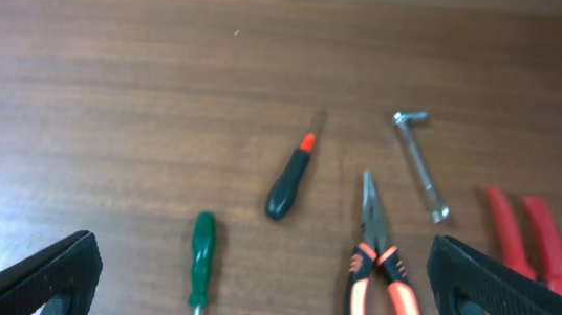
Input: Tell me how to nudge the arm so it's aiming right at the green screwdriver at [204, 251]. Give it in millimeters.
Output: 46 mm left, 127 mm down
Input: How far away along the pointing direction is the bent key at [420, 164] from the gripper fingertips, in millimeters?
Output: 216 mm
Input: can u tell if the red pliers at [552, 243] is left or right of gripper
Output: right
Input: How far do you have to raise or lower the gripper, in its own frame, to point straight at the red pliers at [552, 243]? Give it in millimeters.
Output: 132 mm down
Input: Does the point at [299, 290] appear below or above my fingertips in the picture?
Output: below
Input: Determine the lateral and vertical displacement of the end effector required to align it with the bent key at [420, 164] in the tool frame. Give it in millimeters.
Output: 153 mm right, 102 mm down
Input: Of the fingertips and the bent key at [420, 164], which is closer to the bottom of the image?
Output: the fingertips
